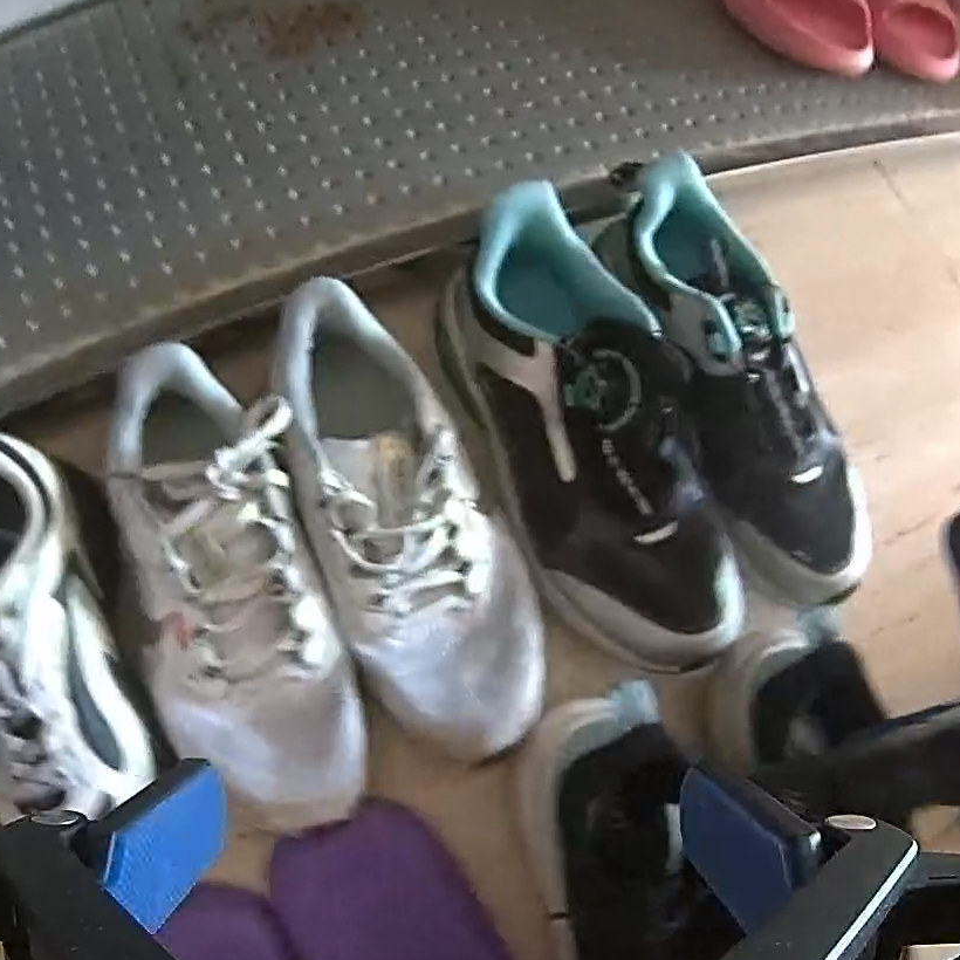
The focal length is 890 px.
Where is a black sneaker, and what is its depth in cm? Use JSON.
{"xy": [574, 385], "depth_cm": 43.1}
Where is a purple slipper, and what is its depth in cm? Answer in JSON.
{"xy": [385, 924], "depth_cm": 41.3}
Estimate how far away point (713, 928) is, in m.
0.355
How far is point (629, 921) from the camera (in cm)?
36.0
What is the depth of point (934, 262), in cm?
57.1
